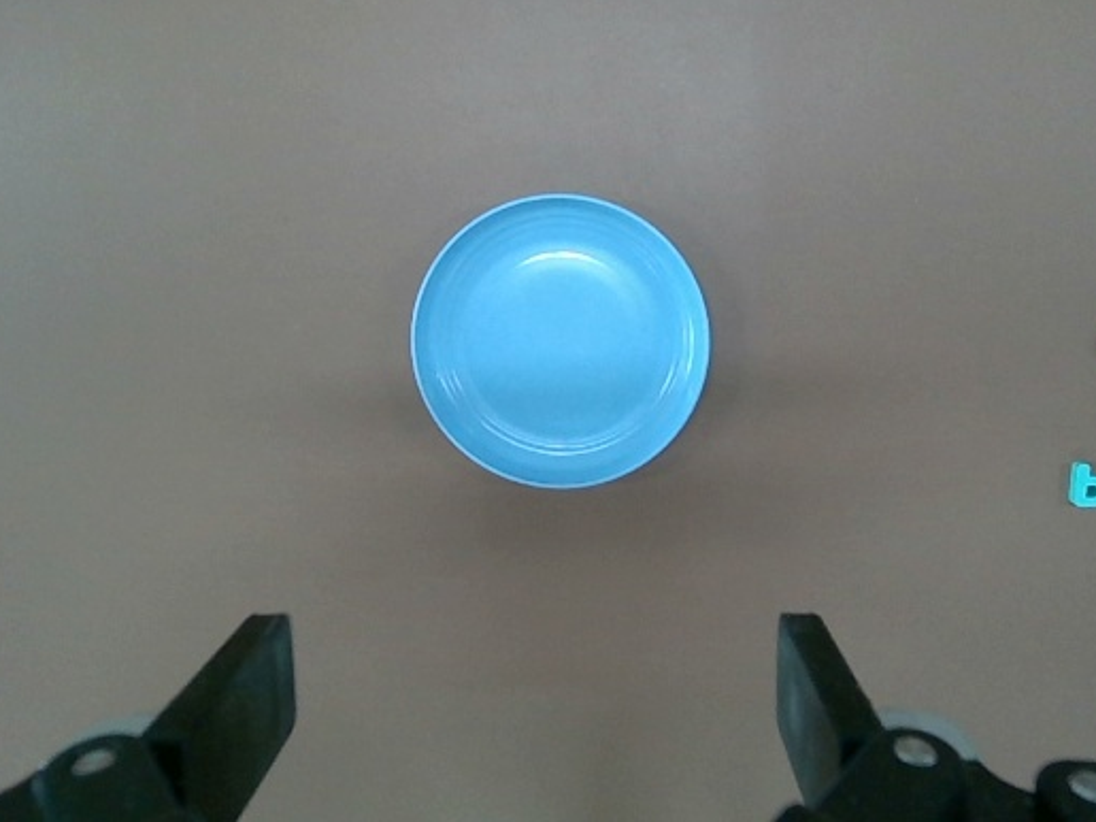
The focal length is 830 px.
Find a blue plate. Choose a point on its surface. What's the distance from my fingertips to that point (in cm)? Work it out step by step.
Where the fingertips would meet: pixel (537, 632), depth: about 16.4 cm
Blue plate: pixel (562, 331), depth: about 56.2 cm
Forward = object depth - fingertip depth = 56.2 - 16.4 = 39.8 cm
Right of the fingertips: about -0.8 cm
Down from the fingertips: about -5.5 cm
Total distance = sqrt(forward^2 + right^2 + down^2) = sqrt(39.8^2 + (-0.8)^2 + (-5.5)^2) = 40.2 cm
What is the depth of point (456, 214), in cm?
55.9
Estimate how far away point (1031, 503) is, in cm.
57.8
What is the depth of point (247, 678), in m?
0.130
